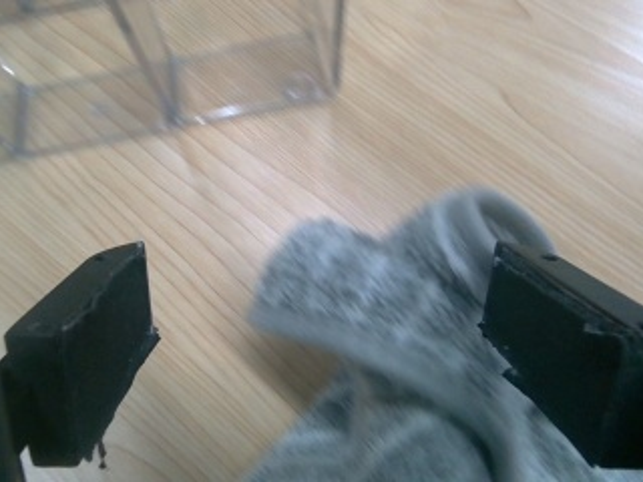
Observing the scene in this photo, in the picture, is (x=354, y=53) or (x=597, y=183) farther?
(x=354, y=53)

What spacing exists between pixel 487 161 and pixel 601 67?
7.8cm

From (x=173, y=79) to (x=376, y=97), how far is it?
0.104 metres

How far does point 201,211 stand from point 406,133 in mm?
101

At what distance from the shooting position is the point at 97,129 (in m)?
0.208

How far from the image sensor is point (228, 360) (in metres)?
0.168

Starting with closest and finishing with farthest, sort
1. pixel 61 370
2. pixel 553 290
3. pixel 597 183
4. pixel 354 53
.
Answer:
pixel 61 370
pixel 553 290
pixel 597 183
pixel 354 53

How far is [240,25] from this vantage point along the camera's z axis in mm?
232

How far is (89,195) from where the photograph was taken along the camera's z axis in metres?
0.195

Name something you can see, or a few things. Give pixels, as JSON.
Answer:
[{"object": "sock", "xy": [398, 332]}]

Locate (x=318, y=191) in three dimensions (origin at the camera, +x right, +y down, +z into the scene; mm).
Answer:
(-2, -22, 195)

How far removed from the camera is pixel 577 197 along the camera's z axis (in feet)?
0.639

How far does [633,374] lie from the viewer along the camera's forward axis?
6.7 centimetres

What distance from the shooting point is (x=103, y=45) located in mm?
228

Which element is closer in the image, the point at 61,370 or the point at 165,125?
the point at 61,370

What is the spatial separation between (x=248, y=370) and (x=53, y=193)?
0.411ft

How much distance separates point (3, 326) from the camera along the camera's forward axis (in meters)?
0.172

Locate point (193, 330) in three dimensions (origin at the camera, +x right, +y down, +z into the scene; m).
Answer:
(-0.052, 0.036, 0.173)
